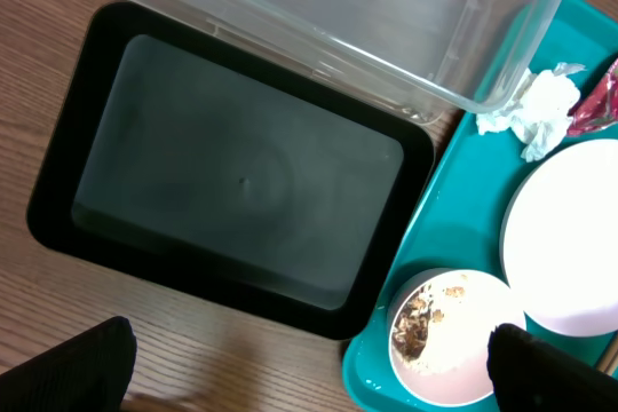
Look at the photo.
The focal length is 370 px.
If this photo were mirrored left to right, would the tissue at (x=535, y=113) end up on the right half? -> no
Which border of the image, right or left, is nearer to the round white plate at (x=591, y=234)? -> right
